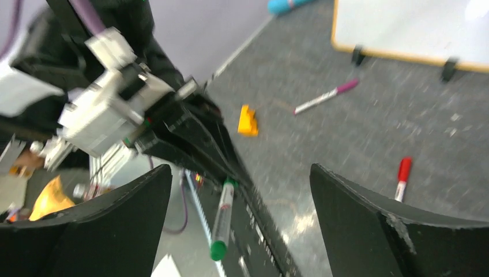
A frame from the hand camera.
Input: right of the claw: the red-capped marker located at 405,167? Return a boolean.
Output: true
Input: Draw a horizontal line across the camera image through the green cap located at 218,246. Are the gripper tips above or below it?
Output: In the camera image, the gripper tips are above the green cap located at 218,246.
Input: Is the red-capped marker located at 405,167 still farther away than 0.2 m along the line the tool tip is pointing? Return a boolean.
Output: false
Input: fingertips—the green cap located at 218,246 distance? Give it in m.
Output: I estimate 0.051 m.
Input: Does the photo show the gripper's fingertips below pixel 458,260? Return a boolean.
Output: False.
